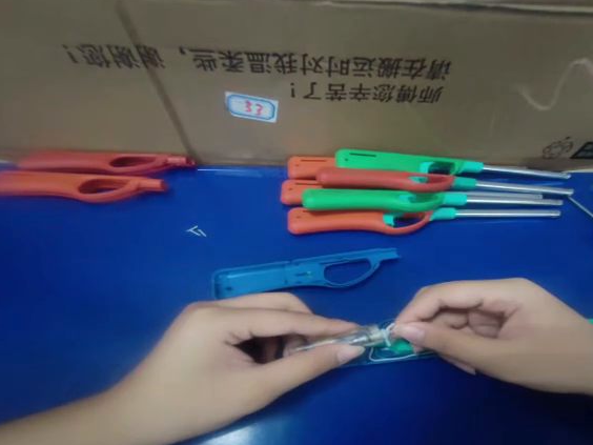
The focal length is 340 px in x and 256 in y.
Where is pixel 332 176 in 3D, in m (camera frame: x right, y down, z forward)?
(0.033, -0.052, 0.312)

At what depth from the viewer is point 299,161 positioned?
0.367 metres

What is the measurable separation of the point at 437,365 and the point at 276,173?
28.5 centimetres

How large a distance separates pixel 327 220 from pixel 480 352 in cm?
18.7

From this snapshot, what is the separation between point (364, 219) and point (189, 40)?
0.212 m

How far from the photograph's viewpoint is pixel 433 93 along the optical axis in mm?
309

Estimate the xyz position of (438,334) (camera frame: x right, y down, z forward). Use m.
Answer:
(0.080, 0.082, 0.171)

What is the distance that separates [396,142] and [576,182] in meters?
0.219

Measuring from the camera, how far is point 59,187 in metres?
0.345

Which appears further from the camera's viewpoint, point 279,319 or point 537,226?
point 537,226

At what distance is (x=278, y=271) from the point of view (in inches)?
10.63

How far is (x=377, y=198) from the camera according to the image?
0.297 meters

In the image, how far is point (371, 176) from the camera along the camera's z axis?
1.033 feet

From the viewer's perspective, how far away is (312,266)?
273 millimetres

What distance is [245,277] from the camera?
10.54 inches

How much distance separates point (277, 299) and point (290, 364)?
0.164ft

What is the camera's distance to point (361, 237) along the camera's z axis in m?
0.302

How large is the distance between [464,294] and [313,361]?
0.099 metres

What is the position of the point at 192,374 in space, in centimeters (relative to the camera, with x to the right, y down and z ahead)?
(-5.0, 9.5, 15.4)
